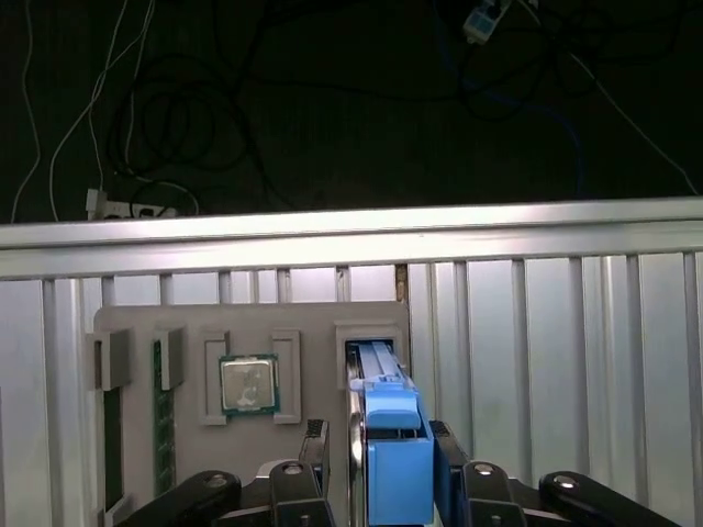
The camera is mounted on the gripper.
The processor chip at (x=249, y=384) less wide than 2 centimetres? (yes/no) No
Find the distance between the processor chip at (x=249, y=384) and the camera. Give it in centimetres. It's roughly 27.2 centimetres from the lens.
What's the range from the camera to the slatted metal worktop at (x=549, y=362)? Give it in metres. Maybe 0.297 metres.
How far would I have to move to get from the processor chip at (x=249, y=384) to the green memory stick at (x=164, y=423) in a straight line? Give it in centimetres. Somewhere around 5.8 centimetres.
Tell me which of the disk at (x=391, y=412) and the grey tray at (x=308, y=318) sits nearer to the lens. The disk is closer.
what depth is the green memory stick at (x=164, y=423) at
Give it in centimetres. Around 26.8 centimetres.
